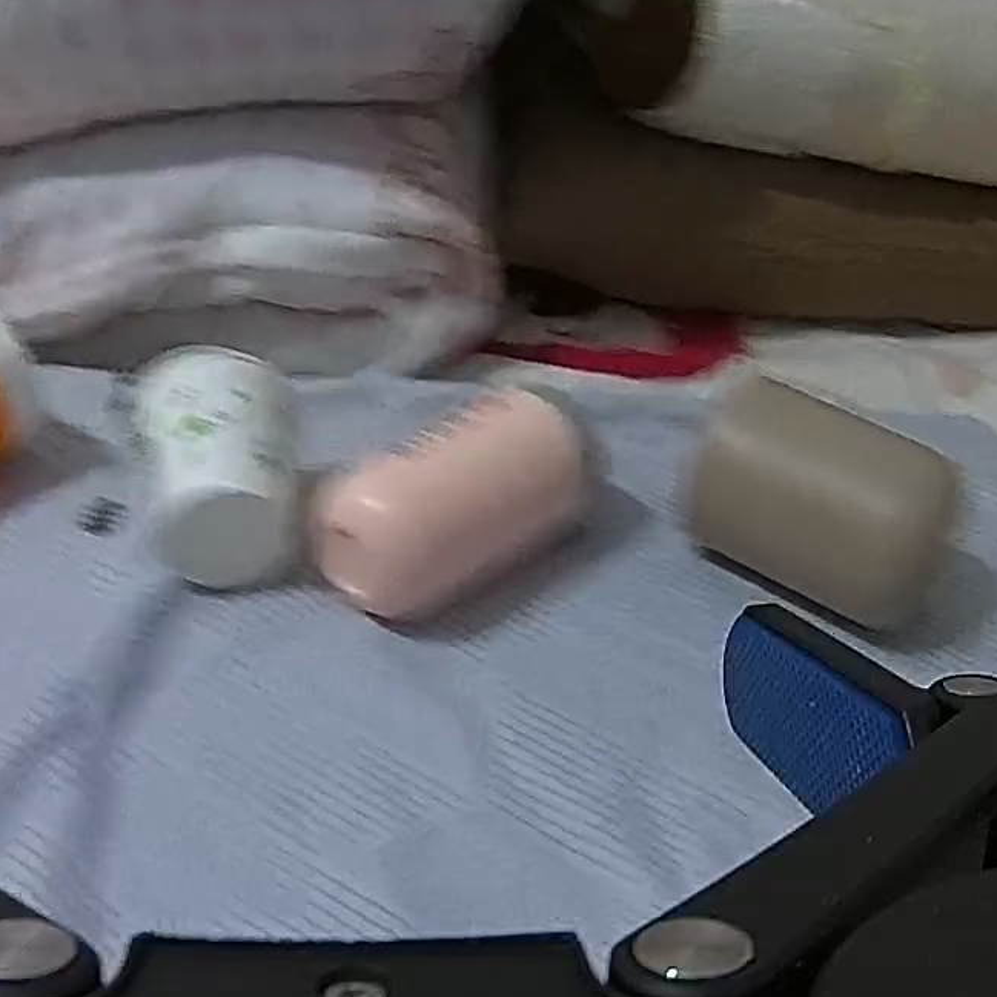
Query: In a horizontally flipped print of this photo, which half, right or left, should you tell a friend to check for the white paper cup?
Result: right
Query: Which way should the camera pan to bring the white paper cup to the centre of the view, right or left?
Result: left
